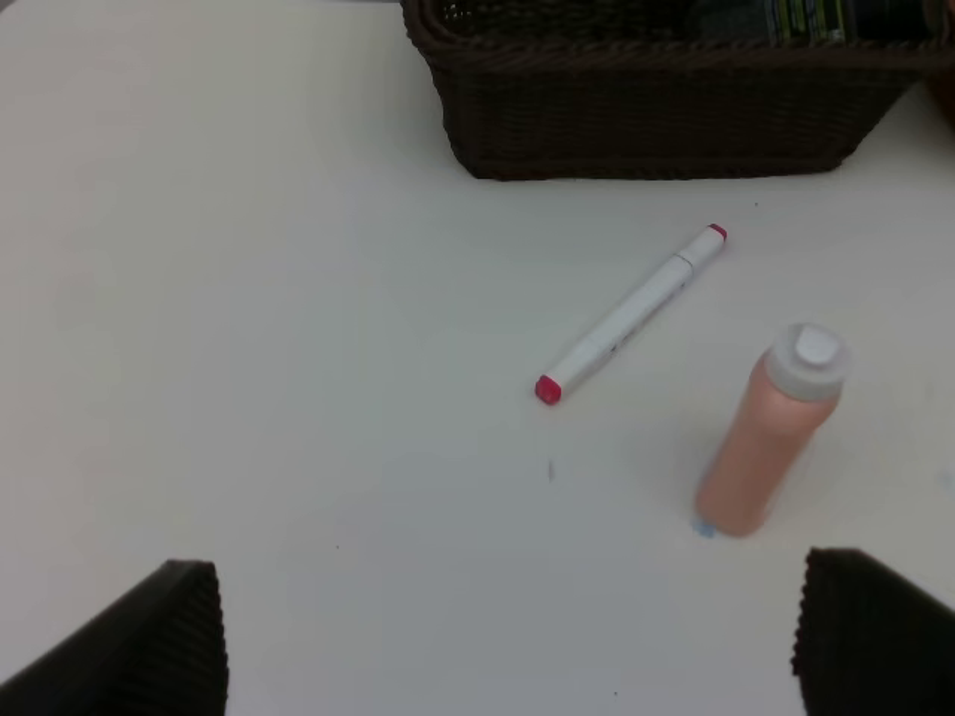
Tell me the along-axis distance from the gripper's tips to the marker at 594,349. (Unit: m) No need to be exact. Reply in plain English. Estimated 0.33 meters.
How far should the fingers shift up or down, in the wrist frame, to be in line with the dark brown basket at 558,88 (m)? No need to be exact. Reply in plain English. That's 0.02 meters up, gripper frame.
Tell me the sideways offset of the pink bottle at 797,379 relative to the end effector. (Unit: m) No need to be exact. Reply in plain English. It comes to 0.11 meters right.
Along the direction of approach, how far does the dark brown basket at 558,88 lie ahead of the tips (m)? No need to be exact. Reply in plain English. 0.39 meters in the pointing direction.
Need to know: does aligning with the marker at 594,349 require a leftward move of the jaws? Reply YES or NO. NO
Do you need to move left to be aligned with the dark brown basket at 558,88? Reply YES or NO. NO
